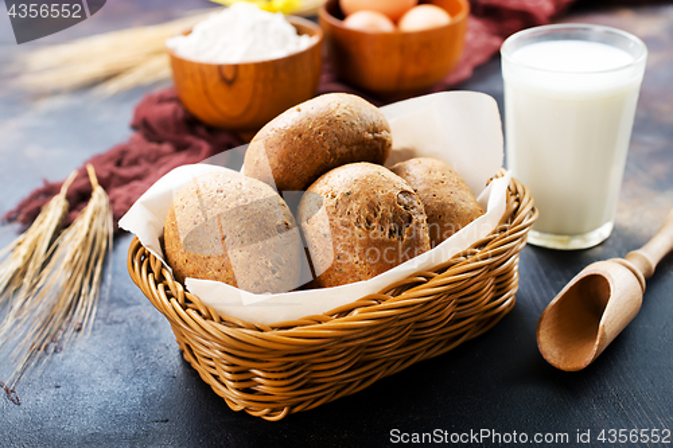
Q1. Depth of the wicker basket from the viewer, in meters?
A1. 0.442 m

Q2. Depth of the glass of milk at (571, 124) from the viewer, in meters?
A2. 0.553 m

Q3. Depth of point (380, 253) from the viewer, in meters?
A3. 0.478 m

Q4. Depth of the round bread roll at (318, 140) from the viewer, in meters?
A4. 0.508 m

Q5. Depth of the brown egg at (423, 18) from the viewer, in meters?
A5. 0.737 m

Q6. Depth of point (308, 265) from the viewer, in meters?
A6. 0.497 m

